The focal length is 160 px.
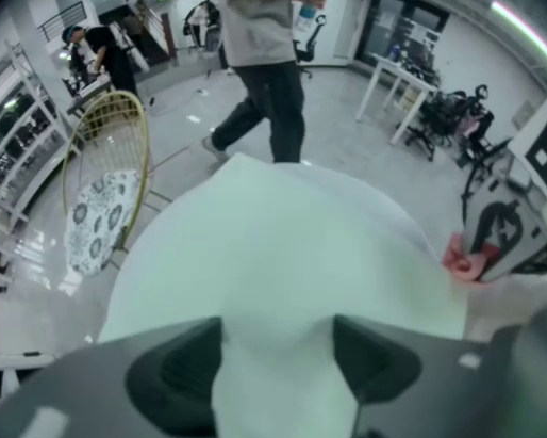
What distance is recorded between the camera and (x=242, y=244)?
118 mm

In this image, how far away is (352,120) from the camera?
167.7cm

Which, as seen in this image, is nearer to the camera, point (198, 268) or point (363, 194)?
point (198, 268)

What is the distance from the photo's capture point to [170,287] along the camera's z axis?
9.8cm

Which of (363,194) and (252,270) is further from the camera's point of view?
(363,194)

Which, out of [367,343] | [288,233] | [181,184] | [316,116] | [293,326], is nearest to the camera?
[367,343]

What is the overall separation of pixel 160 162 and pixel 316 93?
2.175 m

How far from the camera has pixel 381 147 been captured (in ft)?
4.867

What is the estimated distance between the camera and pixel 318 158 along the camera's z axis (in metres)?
1.309

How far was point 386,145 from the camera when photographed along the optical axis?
1518mm

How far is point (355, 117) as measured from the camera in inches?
65.49

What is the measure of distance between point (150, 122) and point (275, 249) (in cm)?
234.4

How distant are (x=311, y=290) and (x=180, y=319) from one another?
0.105 m

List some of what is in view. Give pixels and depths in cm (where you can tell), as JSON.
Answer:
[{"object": "yellow wire chair", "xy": [105, 168]}, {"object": "pale green flat board", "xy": [276, 243], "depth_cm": 12.0}]

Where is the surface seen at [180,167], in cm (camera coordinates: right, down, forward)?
(-71.8, -41.1, 114.8)

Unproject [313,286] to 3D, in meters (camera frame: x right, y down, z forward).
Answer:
(0.027, 0.046, 0.102)

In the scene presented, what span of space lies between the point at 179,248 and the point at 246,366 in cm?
9.8

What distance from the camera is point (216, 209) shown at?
0.131m
